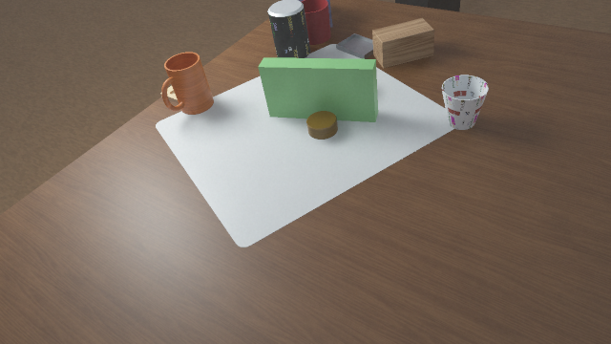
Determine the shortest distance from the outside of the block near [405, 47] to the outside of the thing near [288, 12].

0.14 metres

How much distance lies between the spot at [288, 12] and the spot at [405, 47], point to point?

0.24 metres

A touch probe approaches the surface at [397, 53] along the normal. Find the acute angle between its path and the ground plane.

0°

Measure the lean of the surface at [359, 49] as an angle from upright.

83°

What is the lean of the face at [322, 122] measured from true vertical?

89°

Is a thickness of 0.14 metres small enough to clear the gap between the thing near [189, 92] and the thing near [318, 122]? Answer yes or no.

yes

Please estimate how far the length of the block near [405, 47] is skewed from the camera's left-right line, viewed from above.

13°

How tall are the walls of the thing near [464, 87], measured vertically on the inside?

0.06 metres

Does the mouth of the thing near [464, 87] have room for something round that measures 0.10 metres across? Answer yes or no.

no

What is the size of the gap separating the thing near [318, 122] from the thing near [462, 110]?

0.18 metres

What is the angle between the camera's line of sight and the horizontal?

42°

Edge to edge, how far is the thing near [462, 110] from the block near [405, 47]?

0.18 metres

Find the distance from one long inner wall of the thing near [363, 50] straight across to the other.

0.05 metres

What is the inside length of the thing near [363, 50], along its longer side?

0.08 metres

